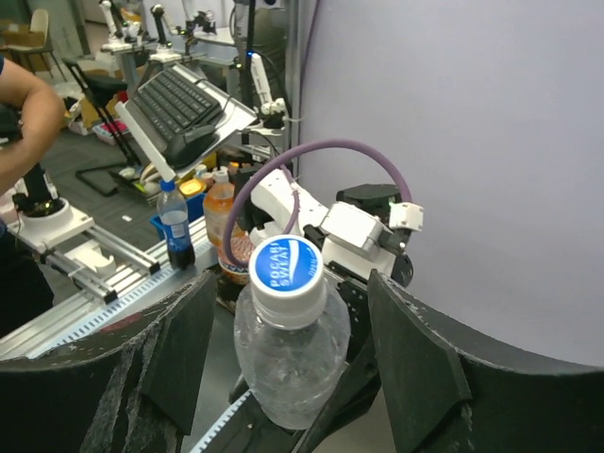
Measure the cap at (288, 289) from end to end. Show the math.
Actual size ≈ 4.0 cm
Edges: (281, 235), (294, 328)
Size in the image = √((294 − 281)² + (328 − 235)²) = 94 px
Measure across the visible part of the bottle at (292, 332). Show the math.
Actual size ≈ 6.3 cm
Edges: (234, 332), (349, 332)
Size in the image = 349 − 234 = 115 px
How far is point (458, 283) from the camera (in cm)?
76.4
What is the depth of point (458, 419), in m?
0.066
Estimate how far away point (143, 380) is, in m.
0.076
